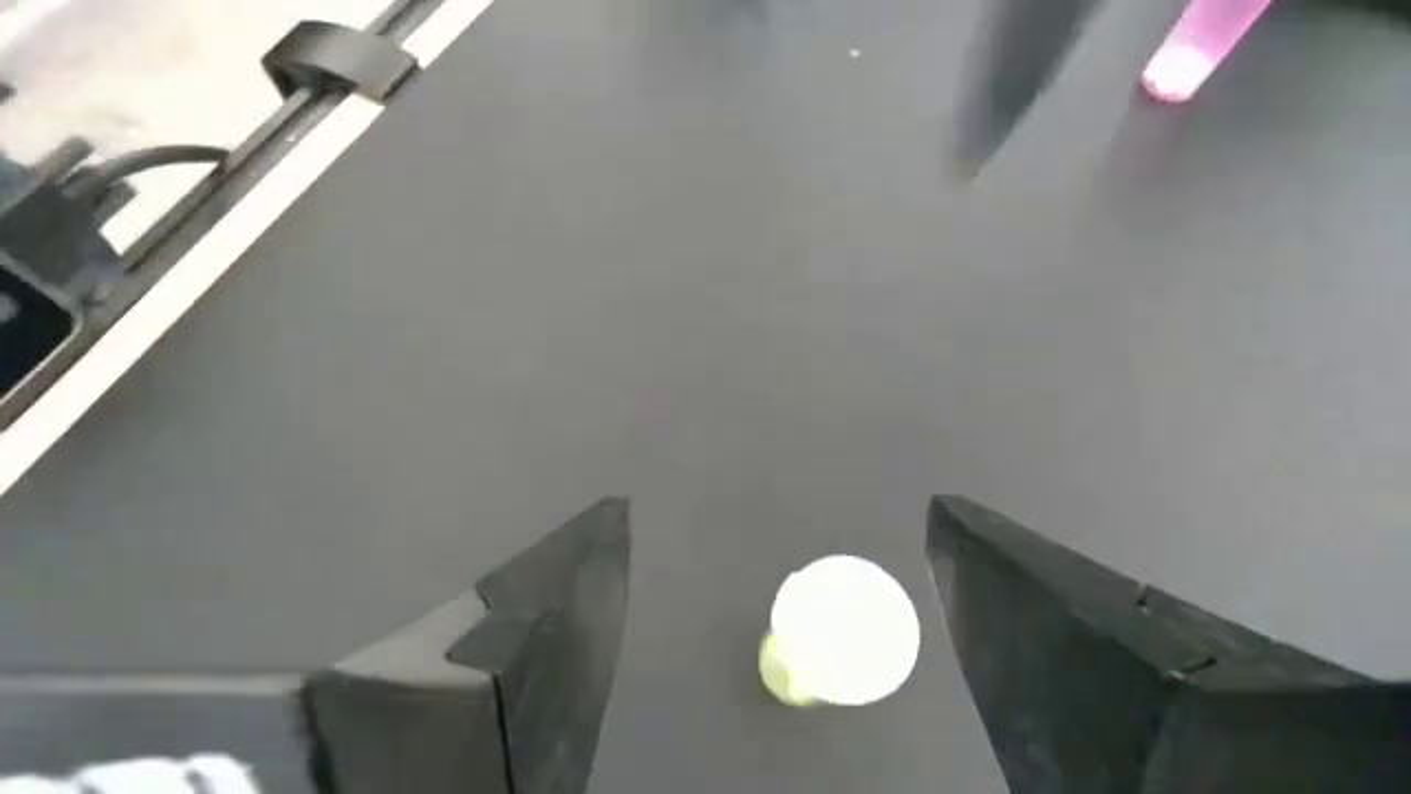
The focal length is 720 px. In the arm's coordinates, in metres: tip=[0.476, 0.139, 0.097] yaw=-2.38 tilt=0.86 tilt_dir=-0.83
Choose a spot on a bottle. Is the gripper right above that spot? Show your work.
Bottle: pixel (1169, 80)
Spot straight below the gripper: (735, 640)
Gap right in the image: about 0.181 m
Gap up in the image: about 0.221 m
Image right, in the arm's axes = (cos(yaw), sin(yaw)) = (cos(-2.38), sin(-2.38)) = (-0.724, -0.690)
Image up, in the arm's axes = (-sin(yaw), cos(yaw)) = (0.690, -0.724)
Move = gap right * image right + gap up * image up = 0.181 * (-0.724, -0.690) + 0.221 * (0.690, -0.724) = (0.021, -0.285) m
New position = tip + move = (0.476, 0.139) + (0.021, -0.285) = (0.497, -0.146) m
Distance to move = sqrt(0.021^2 + (-0.285)^2) = 0.286 m
Lined up (within 0.02 m)? 0.286 >= 0.02, so no
